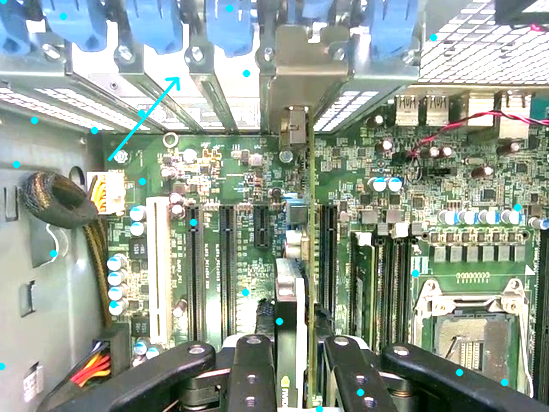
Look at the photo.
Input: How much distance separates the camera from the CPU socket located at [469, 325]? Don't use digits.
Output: twenty-two centimetres
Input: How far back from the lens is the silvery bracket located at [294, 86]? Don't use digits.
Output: eleven centimetres
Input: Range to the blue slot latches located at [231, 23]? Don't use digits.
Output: eight centimetres
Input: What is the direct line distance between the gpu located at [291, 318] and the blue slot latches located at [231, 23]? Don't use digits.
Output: ten centimetres
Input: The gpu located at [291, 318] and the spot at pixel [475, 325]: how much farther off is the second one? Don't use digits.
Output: nine centimetres
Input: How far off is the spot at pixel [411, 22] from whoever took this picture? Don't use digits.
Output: eight centimetres
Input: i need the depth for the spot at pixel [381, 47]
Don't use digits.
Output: nine centimetres
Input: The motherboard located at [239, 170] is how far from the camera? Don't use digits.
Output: twenty-one centimetres
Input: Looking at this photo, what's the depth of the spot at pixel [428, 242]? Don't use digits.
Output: twenty-one centimetres
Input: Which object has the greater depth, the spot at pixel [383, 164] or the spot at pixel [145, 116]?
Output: the spot at pixel [383, 164]
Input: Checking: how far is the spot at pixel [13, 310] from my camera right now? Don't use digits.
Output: fourteen centimetres
